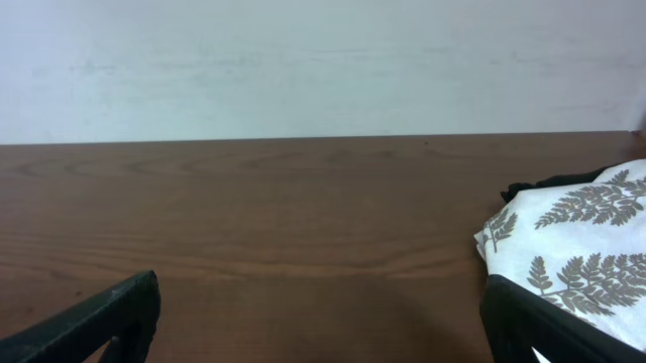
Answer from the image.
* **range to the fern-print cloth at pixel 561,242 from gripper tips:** 245 millimeters
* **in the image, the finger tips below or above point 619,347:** above
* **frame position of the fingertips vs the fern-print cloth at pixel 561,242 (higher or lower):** lower
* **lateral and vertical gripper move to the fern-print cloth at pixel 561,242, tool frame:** right 187 millimeters, then down 77 millimeters
